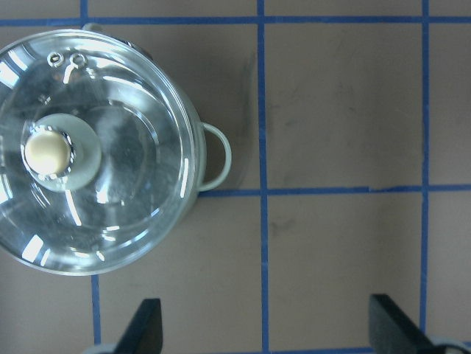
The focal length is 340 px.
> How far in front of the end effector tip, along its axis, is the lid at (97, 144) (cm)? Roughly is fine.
17 cm.
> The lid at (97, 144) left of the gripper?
Yes.
